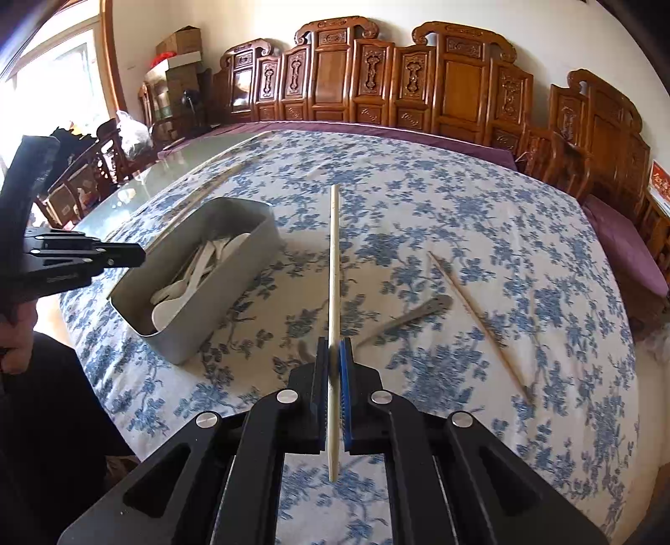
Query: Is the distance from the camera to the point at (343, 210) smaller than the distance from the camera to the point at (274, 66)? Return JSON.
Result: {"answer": true}
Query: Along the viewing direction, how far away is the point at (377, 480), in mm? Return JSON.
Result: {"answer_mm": 144}
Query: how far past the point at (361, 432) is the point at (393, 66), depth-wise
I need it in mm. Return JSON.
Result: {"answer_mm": 853}
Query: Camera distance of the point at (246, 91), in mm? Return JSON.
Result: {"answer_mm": 1341}
